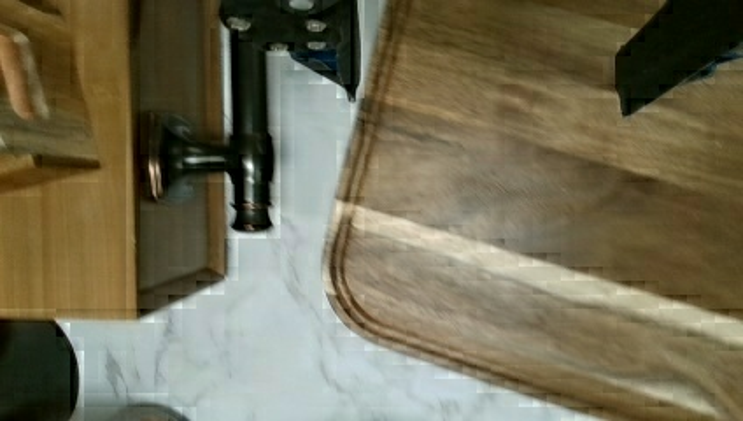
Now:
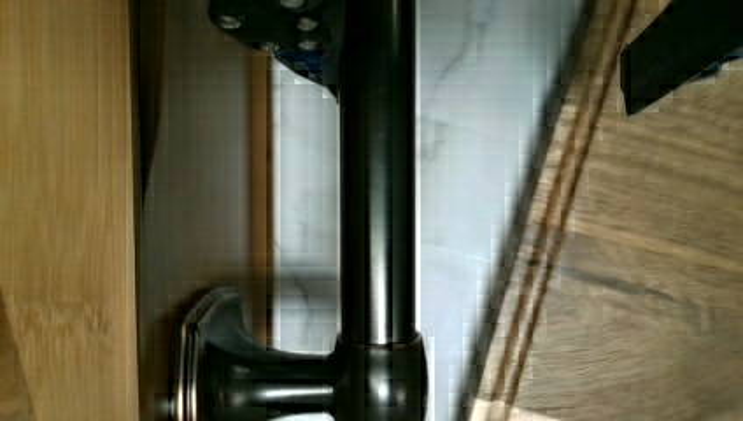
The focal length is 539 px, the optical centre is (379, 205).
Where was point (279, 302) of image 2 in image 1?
hidden
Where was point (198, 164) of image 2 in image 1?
[165, 49]
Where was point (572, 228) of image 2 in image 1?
[388, 102]
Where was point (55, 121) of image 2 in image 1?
[99, 15]
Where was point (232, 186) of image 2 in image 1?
[190, 71]
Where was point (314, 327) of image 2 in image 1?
hidden
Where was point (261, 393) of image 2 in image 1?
[192, 152]
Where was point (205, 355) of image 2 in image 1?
[165, 133]
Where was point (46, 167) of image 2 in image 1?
[96, 32]
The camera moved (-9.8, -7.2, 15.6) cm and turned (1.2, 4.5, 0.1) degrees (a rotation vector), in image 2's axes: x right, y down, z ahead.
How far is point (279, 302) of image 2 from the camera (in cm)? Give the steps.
In image 1: hidden, so can't triangulate
Estimated depth ≈ 22.6 cm
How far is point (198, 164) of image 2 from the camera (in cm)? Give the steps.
In image 1: (165, 49)
Lens distortion: small
Without the rotation = (165, 49) rotated by (-1.2, -4.5, -0.1) degrees = (115, 56)
Disparity in y = 56 - 164 = -108 px
Pixels from centre = 56 - 205 = -149 px
Depth = (focal length · move down - pixels from centre · move ahead) / disparity = (539 · (-7.2) - (-149) · 15.6) / (-108) = (-3880.8 - (-2324.4)) / (-108) = -1556.4 / (-108) = 14.4 cm
